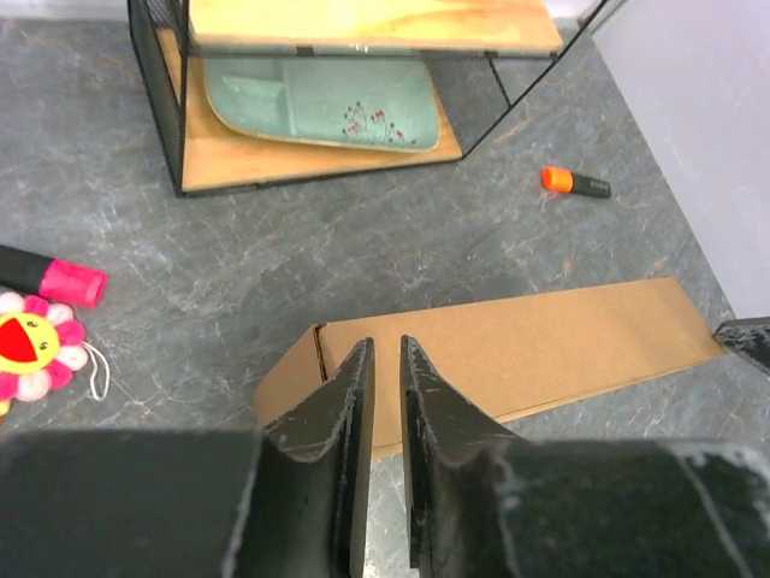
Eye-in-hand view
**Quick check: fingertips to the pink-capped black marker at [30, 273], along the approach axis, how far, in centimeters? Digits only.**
12.5

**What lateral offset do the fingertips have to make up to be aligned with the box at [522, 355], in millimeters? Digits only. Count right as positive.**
68

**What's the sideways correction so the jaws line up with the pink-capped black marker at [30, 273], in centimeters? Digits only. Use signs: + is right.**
-23.7

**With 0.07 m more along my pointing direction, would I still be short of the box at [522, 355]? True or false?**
false

